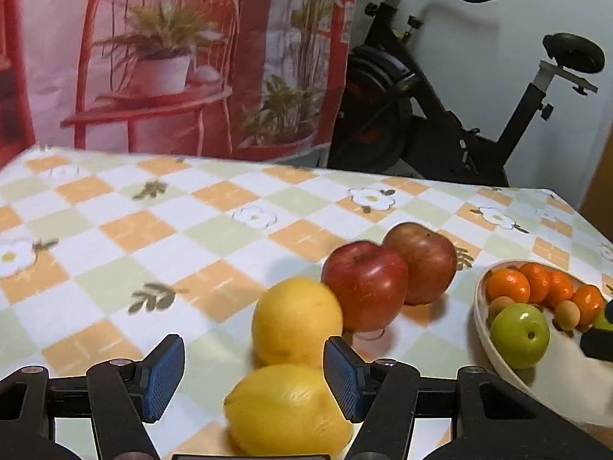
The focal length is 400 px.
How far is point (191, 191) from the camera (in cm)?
43.3
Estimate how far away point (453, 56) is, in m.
1.281
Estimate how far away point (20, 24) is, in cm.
54.0
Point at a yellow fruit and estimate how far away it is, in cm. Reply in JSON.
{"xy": [297, 313], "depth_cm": 22.2}
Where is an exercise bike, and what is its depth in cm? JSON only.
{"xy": [377, 129], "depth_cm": 136.0}
